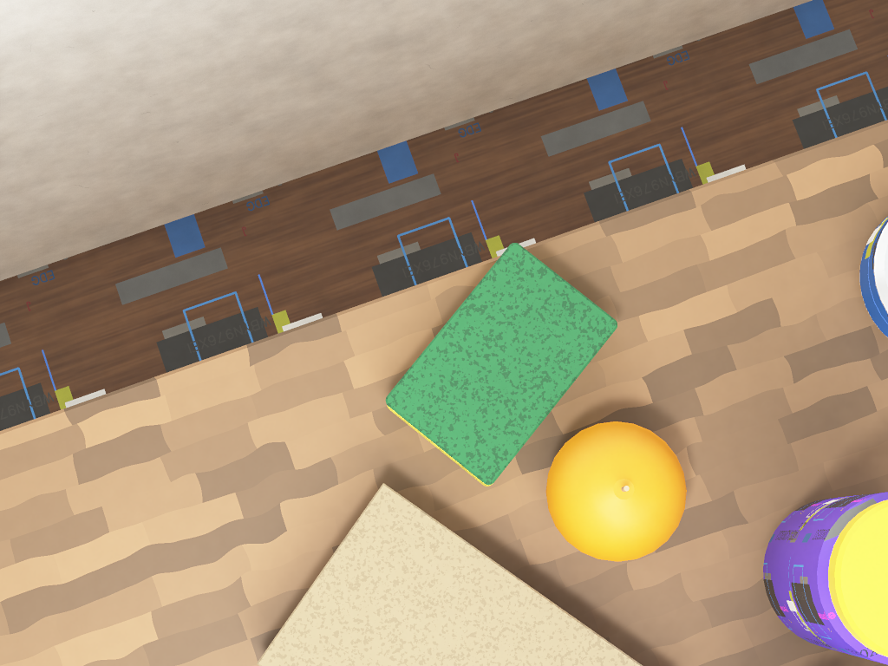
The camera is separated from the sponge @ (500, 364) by 76 centimetres.
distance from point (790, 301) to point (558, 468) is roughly 16 centimetres
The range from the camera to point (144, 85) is 129 centimetres.
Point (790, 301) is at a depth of 79 centimetres.
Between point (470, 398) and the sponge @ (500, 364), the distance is 2 centimetres.
